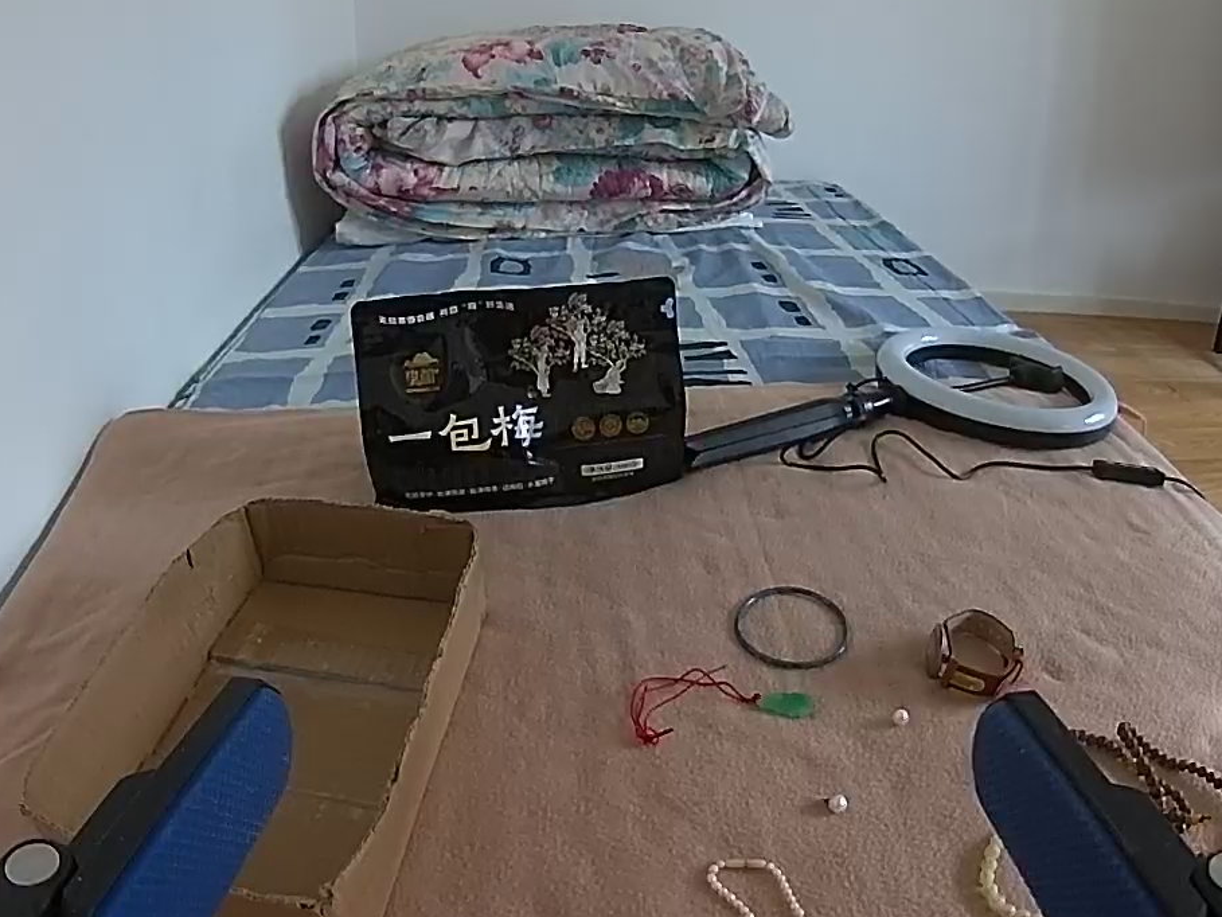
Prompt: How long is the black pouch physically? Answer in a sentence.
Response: My estimate is 9.1 inches.

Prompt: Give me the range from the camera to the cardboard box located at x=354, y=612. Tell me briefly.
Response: Roughly 19.2 inches.

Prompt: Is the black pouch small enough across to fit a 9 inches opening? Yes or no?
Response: yes

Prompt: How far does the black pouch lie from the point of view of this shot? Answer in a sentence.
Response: The black pouch sits about 23.4 inches away.

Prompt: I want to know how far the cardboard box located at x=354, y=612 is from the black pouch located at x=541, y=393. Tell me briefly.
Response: Roughly 8.2 inches.

